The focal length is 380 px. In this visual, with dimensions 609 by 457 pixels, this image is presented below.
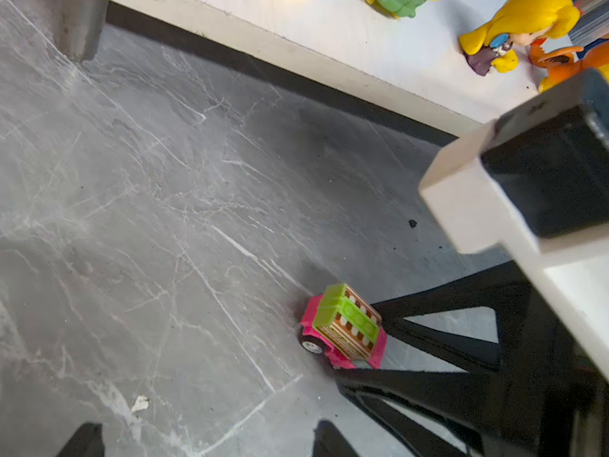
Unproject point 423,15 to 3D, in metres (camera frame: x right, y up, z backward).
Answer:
(0.078, 0.137, -0.289)

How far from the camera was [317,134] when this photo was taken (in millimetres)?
285

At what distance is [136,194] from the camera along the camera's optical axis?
0.18m

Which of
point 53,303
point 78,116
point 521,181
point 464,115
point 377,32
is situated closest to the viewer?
point 521,181

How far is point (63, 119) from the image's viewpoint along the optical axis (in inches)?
6.52

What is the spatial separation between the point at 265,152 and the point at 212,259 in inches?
3.22

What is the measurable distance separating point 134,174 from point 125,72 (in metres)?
0.06

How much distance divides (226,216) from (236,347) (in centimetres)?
6.8

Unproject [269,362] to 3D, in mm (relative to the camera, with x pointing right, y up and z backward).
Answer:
(-20, -67, -203)

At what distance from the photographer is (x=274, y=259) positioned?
0.23 m

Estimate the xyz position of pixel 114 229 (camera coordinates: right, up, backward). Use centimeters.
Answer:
(-9.2, 0.0, -16.7)

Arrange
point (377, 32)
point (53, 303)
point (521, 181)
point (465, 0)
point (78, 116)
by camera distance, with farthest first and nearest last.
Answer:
point (465, 0) > point (377, 32) > point (78, 116) > point (53, 303) > point (521, 181)

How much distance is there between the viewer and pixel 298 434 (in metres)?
0.20

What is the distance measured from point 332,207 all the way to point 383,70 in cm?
8.4

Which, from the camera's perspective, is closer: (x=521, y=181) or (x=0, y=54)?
(x=521, y=181)

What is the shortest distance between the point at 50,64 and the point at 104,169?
59 mm

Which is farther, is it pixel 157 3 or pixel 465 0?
pixel 465 0

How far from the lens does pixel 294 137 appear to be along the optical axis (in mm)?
268

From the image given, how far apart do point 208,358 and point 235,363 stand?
0.59 inches

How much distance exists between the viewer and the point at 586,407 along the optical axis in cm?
14.7

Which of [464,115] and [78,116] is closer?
[78,116]

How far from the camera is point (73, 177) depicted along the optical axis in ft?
0.53

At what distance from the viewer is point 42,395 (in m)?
0.13
